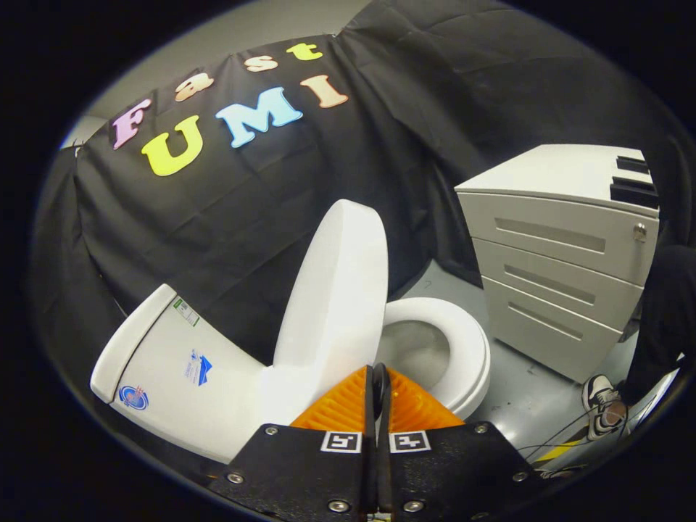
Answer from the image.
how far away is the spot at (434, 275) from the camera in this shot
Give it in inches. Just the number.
47.7
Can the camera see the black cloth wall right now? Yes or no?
Yes
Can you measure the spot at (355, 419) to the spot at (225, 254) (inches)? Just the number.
40.1
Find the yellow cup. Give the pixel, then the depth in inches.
Not in this picture
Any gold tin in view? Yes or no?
No
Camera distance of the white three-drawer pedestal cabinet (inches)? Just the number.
11.3
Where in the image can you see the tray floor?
No tray floor in view
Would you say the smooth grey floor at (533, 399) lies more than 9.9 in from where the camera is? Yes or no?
Yes
